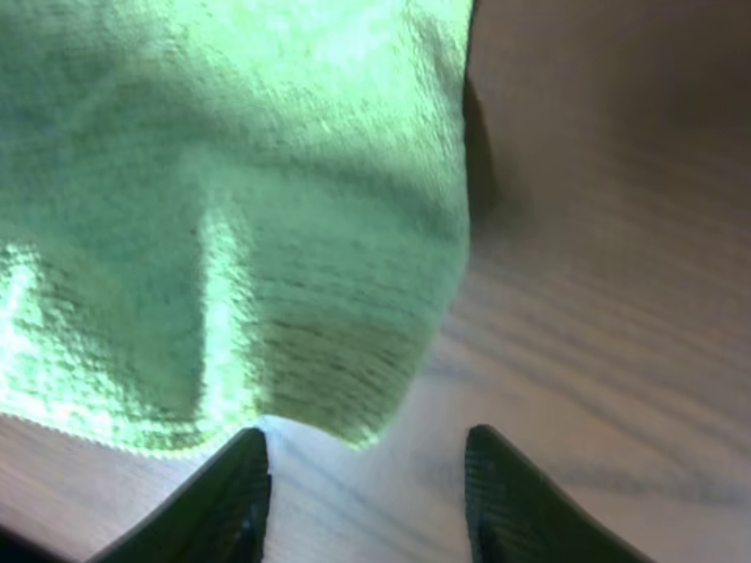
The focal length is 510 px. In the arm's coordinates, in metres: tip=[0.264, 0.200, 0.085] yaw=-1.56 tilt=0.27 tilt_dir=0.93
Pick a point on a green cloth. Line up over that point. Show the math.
Green cloth: at (168, 219)
Spot straight below the gripper: (398, 359)
Gap right in the picture ≈ -0.075 m
Gap up in the picture ≈ 0.035 m
Picture right, in the arm's axes = (cos(yaw), sin(yaw)) = (cos(-1.56), sin(-1.56)) = (0.011, -1.000)
Picture up, in the arm's axes = (-sin(yaw), cos(yaw)) = (1.000, 0.011)
Move = gap right * picture right + gap up * picture up = -0.075 * (0.011, -1.000) + 0.035 * (1.000, 0.011) = (0.034, 0.075) m
Target = tip + move = (0.264, 0.200) + (0.034, 0.075) = (0.298, 0.275) m
Length of the move = sqrt(0.034^2 + 0.075^2) = 0.082 m
Already lined up (within 0.02 m)? 0.082 >= 0.02, so no
